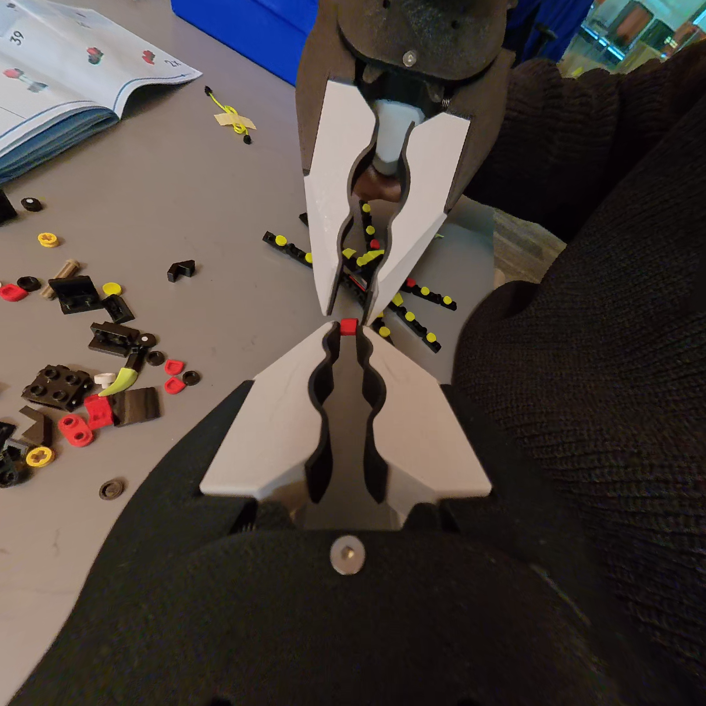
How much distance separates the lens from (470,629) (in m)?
0.042

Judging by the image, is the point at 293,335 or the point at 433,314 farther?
the point at 433,314

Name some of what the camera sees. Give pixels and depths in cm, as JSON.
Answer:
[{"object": "open instruction booklet", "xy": [57, 84], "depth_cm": 20.1}, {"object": "grey table", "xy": [210, 191], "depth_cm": 22.8}, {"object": "blue box", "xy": [248, 30], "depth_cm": 32.3}, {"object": "black knit sleeve", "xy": [592, 343], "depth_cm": 17.1}]

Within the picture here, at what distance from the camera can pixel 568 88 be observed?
0.821ft

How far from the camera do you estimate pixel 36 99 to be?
0.593 ft

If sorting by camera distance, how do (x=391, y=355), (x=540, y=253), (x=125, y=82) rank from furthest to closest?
(x=540, y=253) → (x=125, y=82) → (x=391, y=355)

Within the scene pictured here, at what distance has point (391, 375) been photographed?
9.8cm

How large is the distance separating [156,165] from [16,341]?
157 mm

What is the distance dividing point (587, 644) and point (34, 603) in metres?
0.165

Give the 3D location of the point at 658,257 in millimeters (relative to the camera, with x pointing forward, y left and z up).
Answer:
(166, -171, 54)

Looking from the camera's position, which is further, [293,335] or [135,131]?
[135,131]

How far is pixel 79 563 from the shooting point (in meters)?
0.113

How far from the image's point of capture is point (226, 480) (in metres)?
0.066

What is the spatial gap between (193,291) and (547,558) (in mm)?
202

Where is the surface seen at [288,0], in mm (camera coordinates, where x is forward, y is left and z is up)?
(294, 64, 351)

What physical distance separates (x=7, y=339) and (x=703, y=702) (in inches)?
12.35

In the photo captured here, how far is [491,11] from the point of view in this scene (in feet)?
0.406

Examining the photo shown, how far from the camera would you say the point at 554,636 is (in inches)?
1.65
